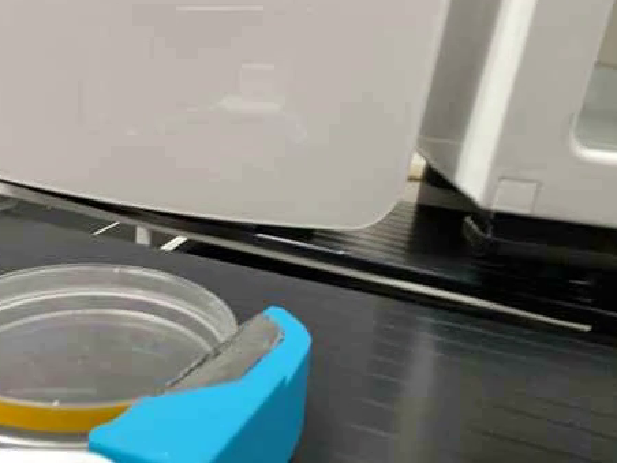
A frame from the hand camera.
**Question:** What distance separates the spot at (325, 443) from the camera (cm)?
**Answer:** 18.4 cm

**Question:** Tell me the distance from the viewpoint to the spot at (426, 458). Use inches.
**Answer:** 7.3 in

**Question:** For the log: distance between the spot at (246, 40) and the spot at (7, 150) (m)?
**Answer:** 0.146 m

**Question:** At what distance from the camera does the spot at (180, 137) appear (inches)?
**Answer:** 12.6 in

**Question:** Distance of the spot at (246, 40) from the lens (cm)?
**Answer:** 30.0 cm

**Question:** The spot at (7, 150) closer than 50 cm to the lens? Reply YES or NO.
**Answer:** YES

